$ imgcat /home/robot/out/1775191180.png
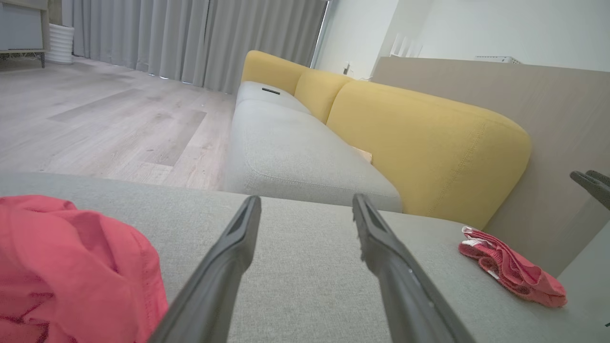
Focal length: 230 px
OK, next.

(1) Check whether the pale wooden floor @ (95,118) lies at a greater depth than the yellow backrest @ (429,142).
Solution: yes
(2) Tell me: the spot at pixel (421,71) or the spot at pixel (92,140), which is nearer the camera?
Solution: spot at pixel (92,140)
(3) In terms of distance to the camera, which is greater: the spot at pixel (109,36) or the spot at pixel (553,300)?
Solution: spot at pixel (109,36)
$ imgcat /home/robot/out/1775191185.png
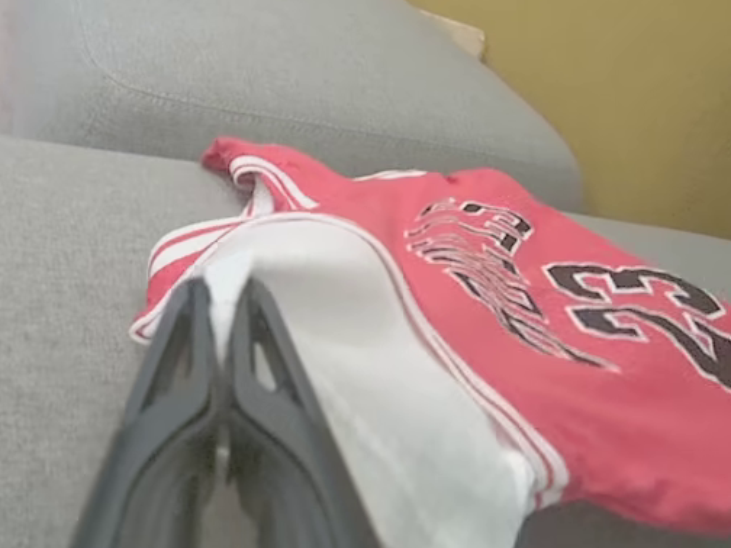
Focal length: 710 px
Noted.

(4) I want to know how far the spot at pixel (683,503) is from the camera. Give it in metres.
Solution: 0.23
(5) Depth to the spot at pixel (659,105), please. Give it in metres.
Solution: 0.80
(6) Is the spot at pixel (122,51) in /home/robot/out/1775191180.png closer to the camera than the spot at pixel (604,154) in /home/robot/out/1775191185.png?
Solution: no
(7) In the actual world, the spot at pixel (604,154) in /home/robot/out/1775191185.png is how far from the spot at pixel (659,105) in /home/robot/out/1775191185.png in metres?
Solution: 0.08
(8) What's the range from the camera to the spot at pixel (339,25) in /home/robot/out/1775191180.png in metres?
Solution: 2.68
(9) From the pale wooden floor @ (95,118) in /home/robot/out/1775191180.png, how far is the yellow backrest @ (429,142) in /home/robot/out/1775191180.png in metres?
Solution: 1.81
